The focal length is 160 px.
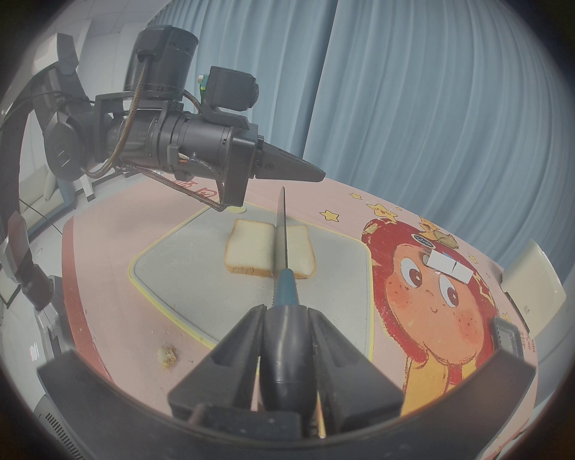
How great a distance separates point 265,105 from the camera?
85.9cm

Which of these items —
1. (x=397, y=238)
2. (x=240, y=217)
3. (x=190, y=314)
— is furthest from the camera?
(x=397, y=238)

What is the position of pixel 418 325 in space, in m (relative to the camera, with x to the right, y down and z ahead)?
(0.149, 0.108, 0.126)

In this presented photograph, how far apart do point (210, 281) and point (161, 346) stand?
7.3cm

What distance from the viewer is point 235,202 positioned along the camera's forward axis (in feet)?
0.369

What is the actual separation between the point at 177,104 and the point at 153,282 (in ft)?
0.551

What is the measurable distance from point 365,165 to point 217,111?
2.983 feet

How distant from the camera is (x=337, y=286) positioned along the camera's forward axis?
156 mm

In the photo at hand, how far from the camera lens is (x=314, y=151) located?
33.90 inches

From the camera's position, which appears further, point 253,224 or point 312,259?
point 253,224

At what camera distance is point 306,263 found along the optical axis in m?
0.163

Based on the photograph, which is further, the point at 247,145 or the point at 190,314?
the point at 190,314

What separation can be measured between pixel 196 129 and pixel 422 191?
3.330ft

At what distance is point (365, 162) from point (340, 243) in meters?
0.796

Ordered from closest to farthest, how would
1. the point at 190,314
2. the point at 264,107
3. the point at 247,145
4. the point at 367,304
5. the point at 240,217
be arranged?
the point at 247,145 → the point at 190,314 → the point at 367,304 → the point at 240,217 → the point at 264,107

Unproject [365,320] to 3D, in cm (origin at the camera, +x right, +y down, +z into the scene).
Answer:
(7.6, 8.8, 12.8)

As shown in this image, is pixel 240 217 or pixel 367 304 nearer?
pixel 367 304

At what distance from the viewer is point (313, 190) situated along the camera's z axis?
357 millimetres

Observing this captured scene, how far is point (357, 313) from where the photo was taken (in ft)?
0.438

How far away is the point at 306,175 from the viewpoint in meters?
0.151

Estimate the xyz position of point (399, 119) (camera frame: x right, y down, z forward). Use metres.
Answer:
(0.573, -0.562, 0.575)

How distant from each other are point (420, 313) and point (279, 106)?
1.121 metres

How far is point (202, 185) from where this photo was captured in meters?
0.300
